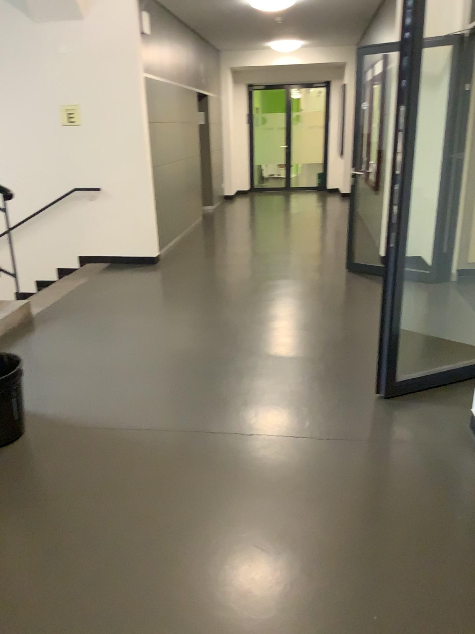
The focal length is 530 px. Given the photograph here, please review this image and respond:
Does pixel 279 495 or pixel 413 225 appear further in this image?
pixel 413 225

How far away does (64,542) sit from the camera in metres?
2.04

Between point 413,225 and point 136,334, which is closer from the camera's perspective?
point 413,225

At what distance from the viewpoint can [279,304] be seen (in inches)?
185

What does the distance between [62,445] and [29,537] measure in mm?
643

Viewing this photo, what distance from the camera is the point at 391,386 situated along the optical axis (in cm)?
303

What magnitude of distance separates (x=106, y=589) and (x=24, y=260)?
11.9 feet

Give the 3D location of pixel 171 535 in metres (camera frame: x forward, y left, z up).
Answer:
(2.06, 0.26, -0.88)

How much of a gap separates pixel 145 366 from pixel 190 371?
0.32m

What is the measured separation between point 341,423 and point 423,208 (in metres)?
1.60

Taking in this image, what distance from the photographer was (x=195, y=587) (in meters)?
1.83

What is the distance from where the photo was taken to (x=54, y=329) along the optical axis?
4.27 m

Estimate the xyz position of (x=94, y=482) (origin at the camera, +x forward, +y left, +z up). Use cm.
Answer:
(238, 64, -78)

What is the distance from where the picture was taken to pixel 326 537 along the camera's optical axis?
2.03 metres

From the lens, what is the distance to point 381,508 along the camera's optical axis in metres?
2.18

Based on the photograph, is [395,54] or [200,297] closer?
[395,54]

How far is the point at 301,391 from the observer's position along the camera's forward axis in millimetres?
3164

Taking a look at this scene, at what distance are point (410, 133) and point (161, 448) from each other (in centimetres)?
197

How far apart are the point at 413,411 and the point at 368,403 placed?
24 cm

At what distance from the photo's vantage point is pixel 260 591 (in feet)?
5.91

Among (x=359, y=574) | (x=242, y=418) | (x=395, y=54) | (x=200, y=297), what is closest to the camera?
(x=359, y=574)

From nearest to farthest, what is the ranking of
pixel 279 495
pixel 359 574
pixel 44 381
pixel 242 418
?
pixel 359 574
pixel 279 495
pixel 242 418
pixel 44 381

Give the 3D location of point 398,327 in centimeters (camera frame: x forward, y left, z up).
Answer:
(376, -116, -12)
